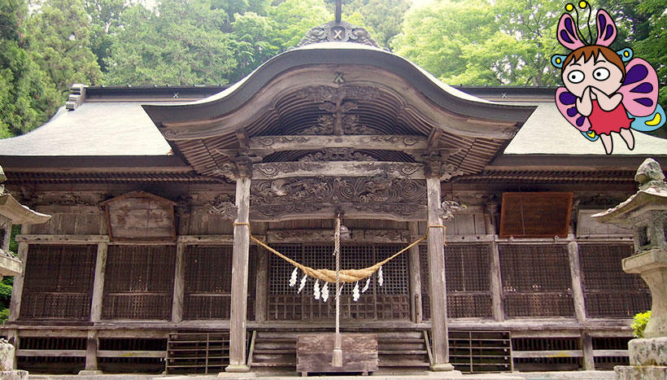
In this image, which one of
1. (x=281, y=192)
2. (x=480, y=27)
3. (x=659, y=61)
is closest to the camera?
(x=281, y=192)

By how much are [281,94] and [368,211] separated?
2497mm

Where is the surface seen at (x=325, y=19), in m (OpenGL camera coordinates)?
(-0.47, 10.38, -30.78)

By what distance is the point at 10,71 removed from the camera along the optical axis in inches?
717

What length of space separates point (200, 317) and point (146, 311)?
1.11 metres

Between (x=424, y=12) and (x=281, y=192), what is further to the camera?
(x=424, y=12)

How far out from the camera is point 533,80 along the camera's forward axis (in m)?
23.6

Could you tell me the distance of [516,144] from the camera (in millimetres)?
9906

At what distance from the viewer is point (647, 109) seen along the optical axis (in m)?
11.5

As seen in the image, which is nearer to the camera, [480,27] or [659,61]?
[659,61]

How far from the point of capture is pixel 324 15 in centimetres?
3138

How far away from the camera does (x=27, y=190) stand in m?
10.3

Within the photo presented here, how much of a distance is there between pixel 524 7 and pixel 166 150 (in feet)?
65.0

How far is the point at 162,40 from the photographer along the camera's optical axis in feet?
87.3

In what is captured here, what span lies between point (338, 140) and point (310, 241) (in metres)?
2.66

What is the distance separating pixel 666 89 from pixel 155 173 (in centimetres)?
1514

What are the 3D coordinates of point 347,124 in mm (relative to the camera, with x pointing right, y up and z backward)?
(235, 1074, -8320)

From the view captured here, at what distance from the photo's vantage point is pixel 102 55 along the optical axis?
97.1ft

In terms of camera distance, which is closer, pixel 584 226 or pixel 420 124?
pixel 420 124

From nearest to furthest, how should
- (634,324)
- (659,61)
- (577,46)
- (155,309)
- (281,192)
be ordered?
(634,324), (281,192), (155,309), (577,46), (659,61)

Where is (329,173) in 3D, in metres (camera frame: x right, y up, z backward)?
(-0.07, 0.27, -8.32)

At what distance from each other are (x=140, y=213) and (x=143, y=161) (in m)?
1.52

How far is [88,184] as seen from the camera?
1034 cm
